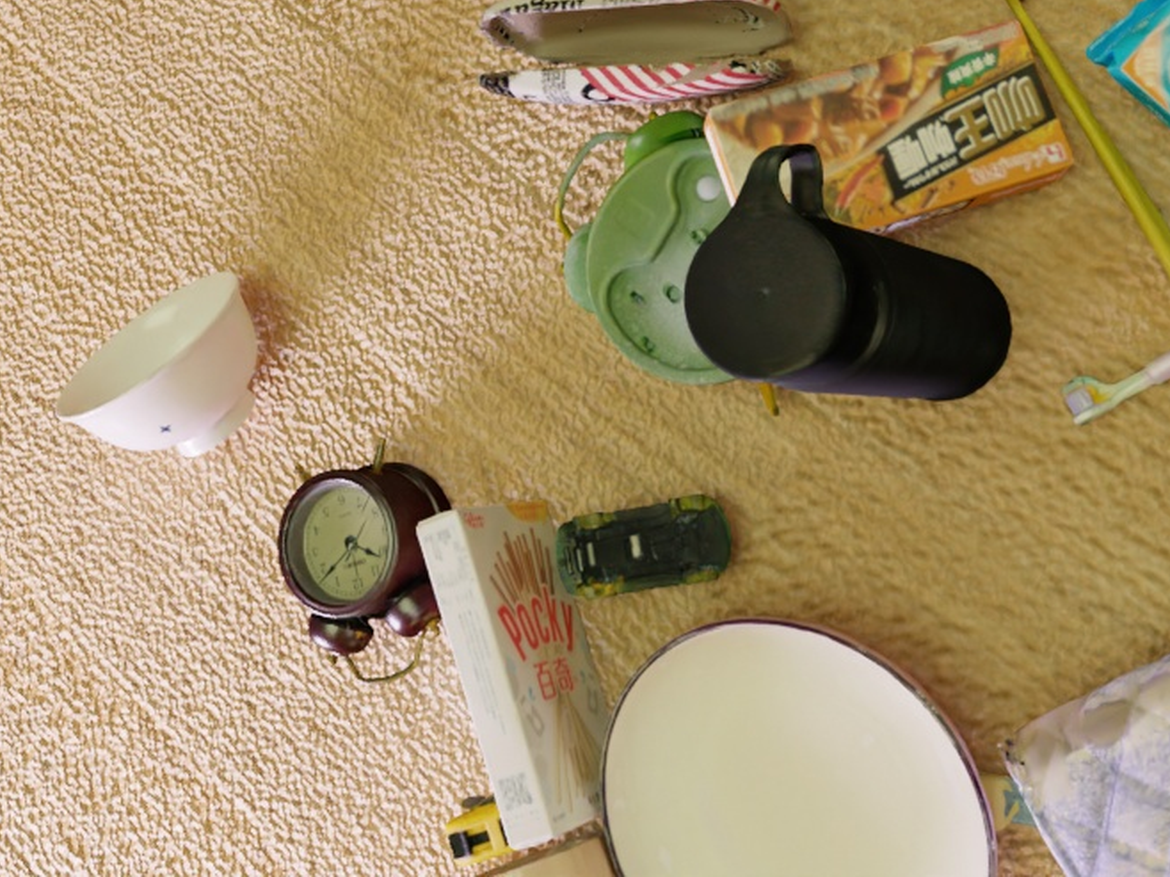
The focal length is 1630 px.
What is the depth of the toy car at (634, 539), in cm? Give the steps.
Edges: (556, 564), (731, 530)
Physical size parallel to the image plane: about 8.7 cm
Apparent size = sqrt((731 - 556)^2 + (564 - 530)^2) = 178 px
Distance = focal length * physical size / apparent size = 1630 * 8.7 / 178 = 79.7 cm
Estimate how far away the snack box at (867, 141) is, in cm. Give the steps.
Edges: (727, 194), (1052, 98)
Physical size parallel to the image plane: about 15.4 cm
Apparent size = sqrt((1052 - 727)^2 + (194 - 98)^2) = 339 px
Distance = focal length * physical size / apparent size = 1630 * 15.4 / 339 = 74.0 cm
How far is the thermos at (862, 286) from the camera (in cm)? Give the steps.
Edges: (744, 179), (1000, 369)
Physical size parallel to the image plane: about 12.9 cm
Apparent size = sqrt((1000 - 744)^2 + (369 - 179)^2) = 319 px
Distance = focal length * physical size / apparent size = 1630 * 12.9 / 319 = 65.9 cm
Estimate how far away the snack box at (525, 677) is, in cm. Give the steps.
Edges: (477, 508), (571, 832)
Physical size parallel to the image plane: about 16.4 cm
Apparent size = sqrt((571 - 477)^2 + (832 - 508)^2) = 337 px
Distance = focal length * physical size / apparent size = 1630 * 16.4 / 337 = 79.3 cm
